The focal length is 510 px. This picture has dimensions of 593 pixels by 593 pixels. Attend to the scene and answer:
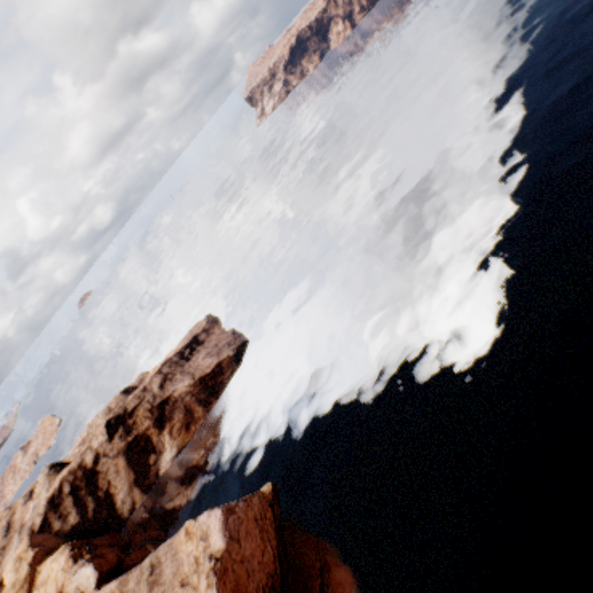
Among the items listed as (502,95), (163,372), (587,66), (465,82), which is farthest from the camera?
(163,372)

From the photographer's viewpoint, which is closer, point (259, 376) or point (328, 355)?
point (328, 355)

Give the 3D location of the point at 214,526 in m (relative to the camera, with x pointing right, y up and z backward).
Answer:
(-6.14, -16.95, -41.41)

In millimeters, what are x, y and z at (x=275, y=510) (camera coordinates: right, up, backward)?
(-1705, -17367, -45482)

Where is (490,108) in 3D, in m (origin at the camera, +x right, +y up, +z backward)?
(23.95, 23.21, -60.64)

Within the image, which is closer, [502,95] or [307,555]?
[307,555]

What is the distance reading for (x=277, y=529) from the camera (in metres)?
44.7

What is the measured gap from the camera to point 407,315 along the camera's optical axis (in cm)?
5048

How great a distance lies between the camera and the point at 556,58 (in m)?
55.4

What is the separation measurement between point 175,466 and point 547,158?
58.5m

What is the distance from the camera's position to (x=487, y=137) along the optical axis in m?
57.4

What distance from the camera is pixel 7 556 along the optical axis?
77.9 m

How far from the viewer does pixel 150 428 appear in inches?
2912

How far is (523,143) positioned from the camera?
168 feet

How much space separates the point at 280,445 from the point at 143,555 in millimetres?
23528

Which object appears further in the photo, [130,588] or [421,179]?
[421,179]

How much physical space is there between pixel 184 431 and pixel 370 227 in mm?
37708

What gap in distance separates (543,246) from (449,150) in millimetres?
25890

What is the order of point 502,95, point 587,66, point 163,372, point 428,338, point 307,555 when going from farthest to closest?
1. point 163,372
2. point 502,95
3. point 587,66
4. point 428,338
5. point 307,555

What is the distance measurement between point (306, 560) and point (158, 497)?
1325 inches

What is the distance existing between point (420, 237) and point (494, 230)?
34.3ft

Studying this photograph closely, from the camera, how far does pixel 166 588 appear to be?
43.3m

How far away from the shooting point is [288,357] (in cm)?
6476
